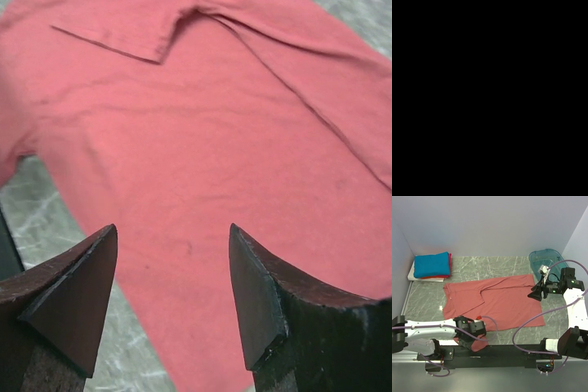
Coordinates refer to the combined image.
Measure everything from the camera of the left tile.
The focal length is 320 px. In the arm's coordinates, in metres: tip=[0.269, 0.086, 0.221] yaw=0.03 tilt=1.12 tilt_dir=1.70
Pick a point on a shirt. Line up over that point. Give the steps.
Shirt: at (201, 139)
Where the gripper would land: (220, 255)
Error right in the image ≈ -0.019 m
Error up in the image ≈ 0.137 m
Image right, in the arm's axes = (cos(yaw), sin(yaw)) = (cos(0.03), sin(0.03)) = (1.000, 0.030)
Image up, in the arm's axes = (-sin(yaw), cos(yaw)) = (-0.030, 1.000)
Move = error right × image right + error up × image up = -0.019 × (1.000, 0.030) + 0.137 × (-0.030, 1.000) = (-0.023, 0.136) m
Goal = tip + move = (0.269, 0.086) + (-0.023, 0.136) = (0.246, 0.222) m
Length of the move = √((-0.023)² + 0.136²) = 0.138 m
Lined up already (within 0.02 m)? 0.138 ≥ 0.02, so no
